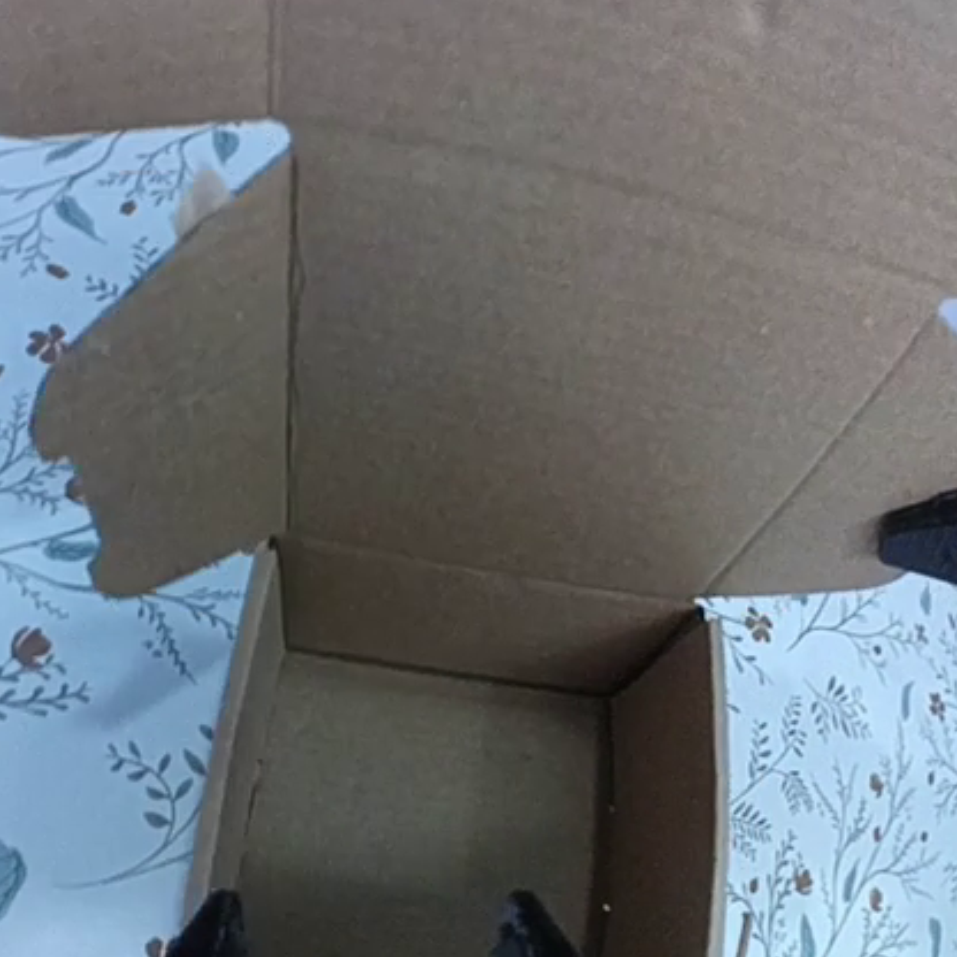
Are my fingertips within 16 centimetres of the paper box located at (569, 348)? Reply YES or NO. YES
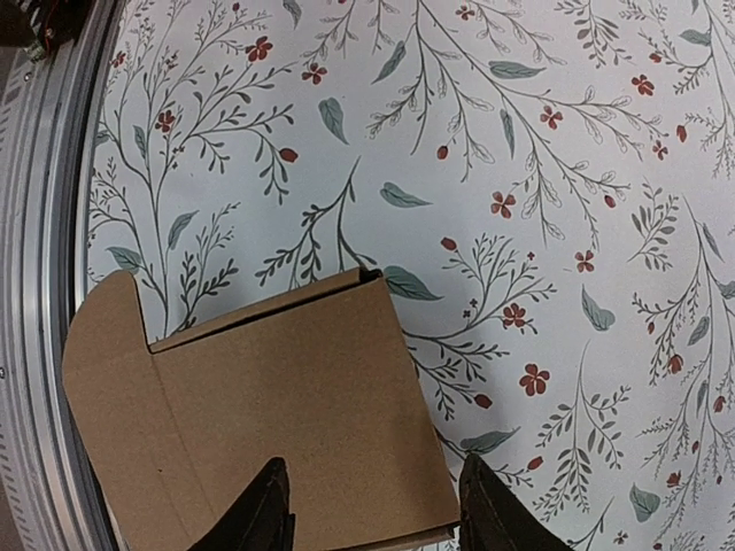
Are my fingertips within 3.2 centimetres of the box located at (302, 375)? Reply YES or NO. NO
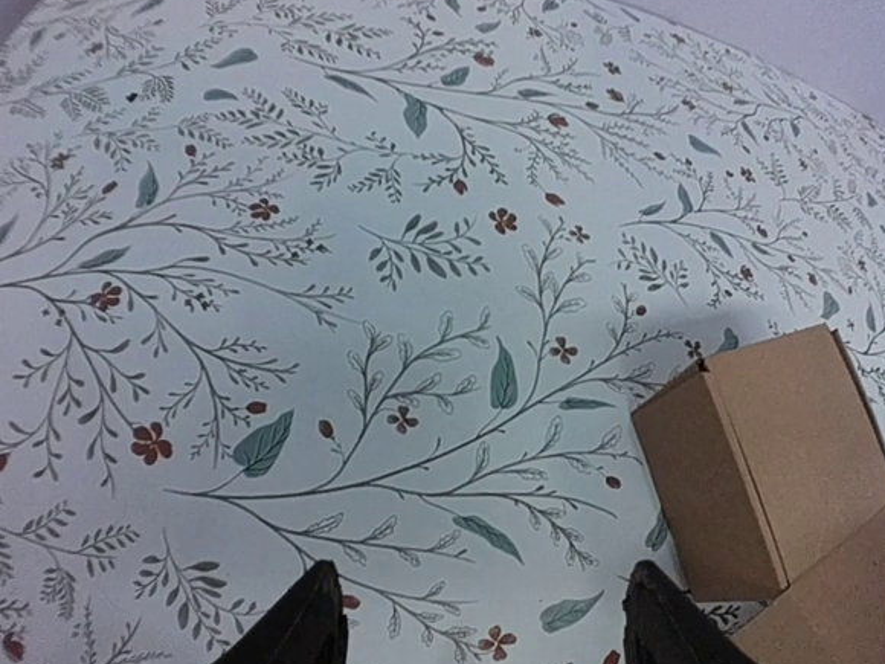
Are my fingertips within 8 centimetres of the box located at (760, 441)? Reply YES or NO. NO
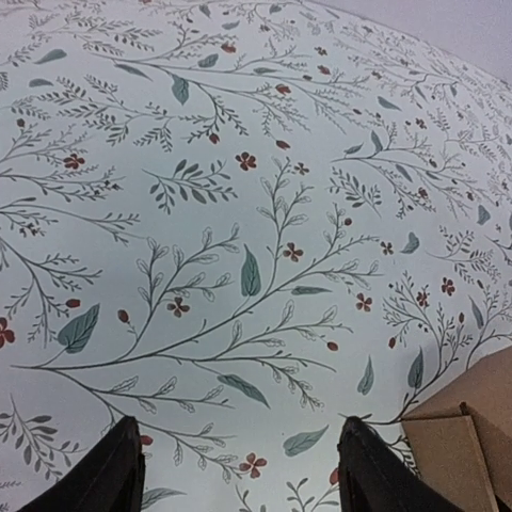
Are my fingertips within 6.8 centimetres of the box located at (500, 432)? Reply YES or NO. NO
